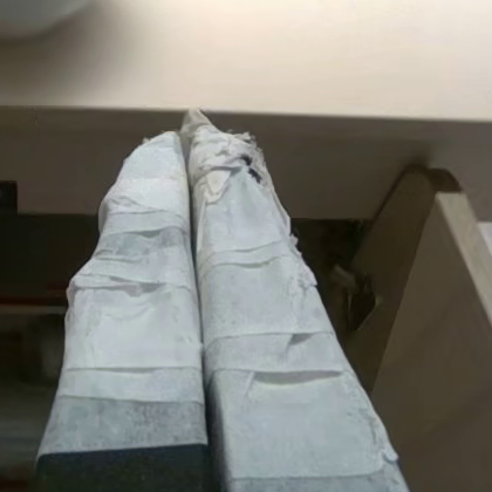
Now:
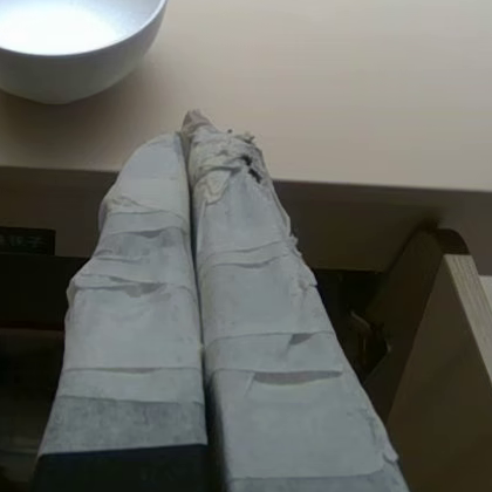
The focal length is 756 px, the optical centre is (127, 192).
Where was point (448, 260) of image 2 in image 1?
[440, 200]
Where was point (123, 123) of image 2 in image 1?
[88, 54]
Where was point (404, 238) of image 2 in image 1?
[392, 180]
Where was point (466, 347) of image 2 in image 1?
[462, 289]
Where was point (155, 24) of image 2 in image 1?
out of view
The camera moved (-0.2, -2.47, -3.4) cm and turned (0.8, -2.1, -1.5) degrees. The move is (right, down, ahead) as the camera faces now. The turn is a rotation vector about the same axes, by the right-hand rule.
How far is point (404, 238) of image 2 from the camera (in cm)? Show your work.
Same point in image 1: (392, 180)
Lens distortion: small
Without the rotation = (392, 180) rotated by (-0.8, 2.1, 1.5) degrees = (424, 198)
Parallax in y = 198 - 238 = -40 px
Pixels from centre = 198 - 192 = 6 px
Depth = (focal length * move down - pixels from centre * move ahead) / parallax = (756 * (-2.47) - 6 * (-3.4)) / (-40) = (-1867.32 - (-20.4)) / (-40) = -1846.92 / (-40) = 46.2 cm
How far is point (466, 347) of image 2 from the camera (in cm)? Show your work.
Same point in image 1: (462, 289)
Lens distortion: small
Without the rotation = (462, 289) rotated by (-0.8, 2.1, 1.5) degrees = (494, 311)
Parallax in y = 311 - 347 = -36 px
Pixels from centre = 311 - 192 = 119 px
Depth = (focal length * move down - pixels from centre * move ahead) / parallax = (756 * (-2.47) - 119 * (-3.4)) / (-36) = (-1867.32 - (-404.6)) / (-36) = -1462.72 / (-36) = 40.6 cm
